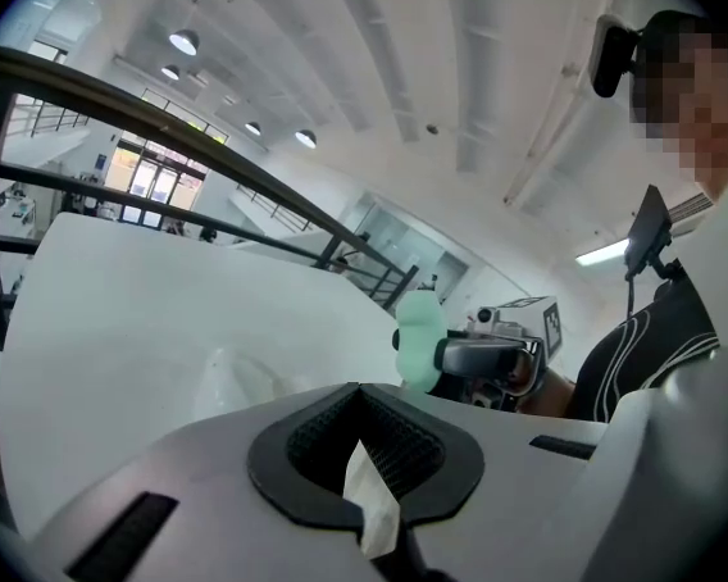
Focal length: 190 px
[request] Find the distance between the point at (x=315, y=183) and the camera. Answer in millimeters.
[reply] It's roughly 5033 mm from the lens.
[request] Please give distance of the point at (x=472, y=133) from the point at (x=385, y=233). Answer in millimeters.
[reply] 3787 mm or so.
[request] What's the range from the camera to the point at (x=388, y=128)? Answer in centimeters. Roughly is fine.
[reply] Depth: 386 cm.
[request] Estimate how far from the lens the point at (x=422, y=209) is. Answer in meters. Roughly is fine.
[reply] The depth is 4.00 m.
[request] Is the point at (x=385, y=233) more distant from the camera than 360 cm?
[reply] Yes
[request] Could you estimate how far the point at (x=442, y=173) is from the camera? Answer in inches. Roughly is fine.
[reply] Looks like 151 in.
